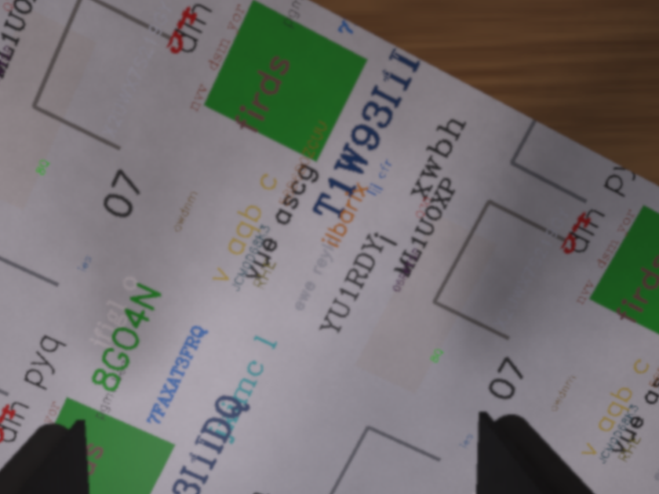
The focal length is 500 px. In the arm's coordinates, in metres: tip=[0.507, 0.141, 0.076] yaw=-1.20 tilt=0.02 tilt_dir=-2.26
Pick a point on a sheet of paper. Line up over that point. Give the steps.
Sheet of paper: pixel (235, 251)
Going straight down, the gripper lands at: (282, 392)
Error right in the picture ≈ -0.012 m
Error up in the picture ≈ 0.040 m
Picture right, in the arm's axes = (cos(yaw), sin(yaw)) = (cos(-1.20), sin(-1.20)) = (0.362, -0.932)
Picture up, in the arm's axes = (-sin(yaw), cos(yaw)) = (0.932, 0.362)
Move = error right × picture right + error up × picture up = -0.012 × (0.362, -0.932) + 0.040 × (0.932, 0.362) = (0.033, 0.026) m
Target = tip + move = (0.507, 0.141) + (0.033, 0.026) = (0.540, 0.167) m
Distance to move = √(0.033² + 0.026²) = 0.042 m
Lined up to begin with (within 0.02 m)? 0.042 ≥ 0.02, so no
